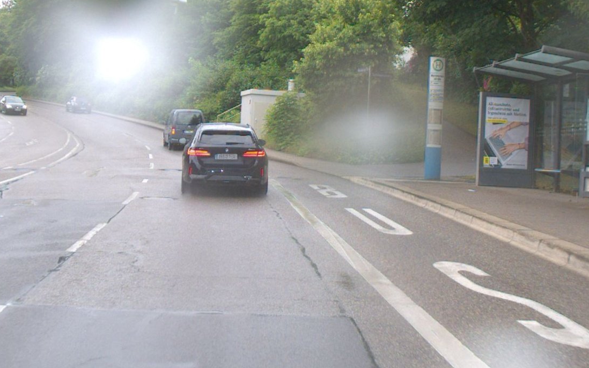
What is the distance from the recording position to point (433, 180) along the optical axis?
943 inches

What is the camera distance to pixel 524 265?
34.5ft

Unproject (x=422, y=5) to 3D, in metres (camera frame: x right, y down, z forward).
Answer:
(3.63, -4.82, 24.38)

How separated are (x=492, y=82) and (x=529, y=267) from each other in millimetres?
15856

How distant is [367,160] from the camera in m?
32.7

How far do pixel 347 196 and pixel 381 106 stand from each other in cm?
1828

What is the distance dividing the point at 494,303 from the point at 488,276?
1.37 metres

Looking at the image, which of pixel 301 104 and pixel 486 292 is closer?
pixel 486 292

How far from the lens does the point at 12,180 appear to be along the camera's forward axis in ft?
72.2

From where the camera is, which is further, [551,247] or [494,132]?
[494,132]

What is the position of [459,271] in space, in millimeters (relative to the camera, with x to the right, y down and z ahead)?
(1823, 916, 9726)

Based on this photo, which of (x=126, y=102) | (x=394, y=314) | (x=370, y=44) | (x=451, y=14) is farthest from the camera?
(x=126, y=102)

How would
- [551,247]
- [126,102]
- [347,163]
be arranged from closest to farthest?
[551,247]
[347,163]
[126,102]

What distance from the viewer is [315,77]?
3748 centimetres

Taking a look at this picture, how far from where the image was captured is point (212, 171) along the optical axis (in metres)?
17.7

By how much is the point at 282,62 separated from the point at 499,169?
37.3 m

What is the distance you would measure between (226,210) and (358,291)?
7711 millimetres

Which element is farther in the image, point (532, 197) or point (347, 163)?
point (347, 163)

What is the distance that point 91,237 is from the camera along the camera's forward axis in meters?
11.7

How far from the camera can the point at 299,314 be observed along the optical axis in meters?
7.34

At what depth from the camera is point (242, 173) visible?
1783cm

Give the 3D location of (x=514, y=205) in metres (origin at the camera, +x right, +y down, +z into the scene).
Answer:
(4.17, 0.38, 16.68)

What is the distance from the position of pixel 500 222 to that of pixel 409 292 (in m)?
5.34
